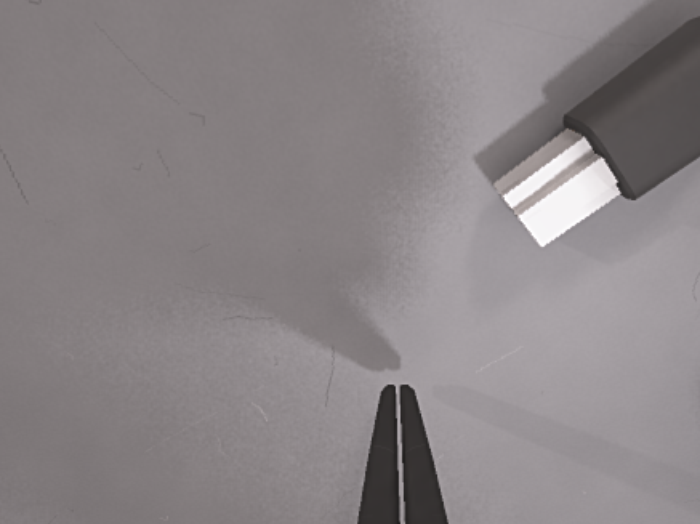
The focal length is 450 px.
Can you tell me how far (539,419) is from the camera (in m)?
0.10

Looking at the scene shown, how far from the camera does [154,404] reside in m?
0.11

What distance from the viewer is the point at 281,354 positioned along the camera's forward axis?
0.10 metres

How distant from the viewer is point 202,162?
0.08 m

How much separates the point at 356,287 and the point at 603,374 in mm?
59

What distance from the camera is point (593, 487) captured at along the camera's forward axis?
11.4 centimetres

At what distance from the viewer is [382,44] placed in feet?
0.23

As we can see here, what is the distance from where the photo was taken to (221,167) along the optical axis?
8.0cm

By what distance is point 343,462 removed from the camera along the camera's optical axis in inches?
4.47

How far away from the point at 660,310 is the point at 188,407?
0.10 metres

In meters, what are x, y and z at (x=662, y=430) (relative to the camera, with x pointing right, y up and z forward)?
(0.075, -0.040, 0.104)

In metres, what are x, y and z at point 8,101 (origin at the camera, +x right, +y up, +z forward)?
(-0.056, 0.027, 0.077)

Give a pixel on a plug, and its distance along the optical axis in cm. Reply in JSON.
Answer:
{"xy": [657, 116], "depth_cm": 5.9}
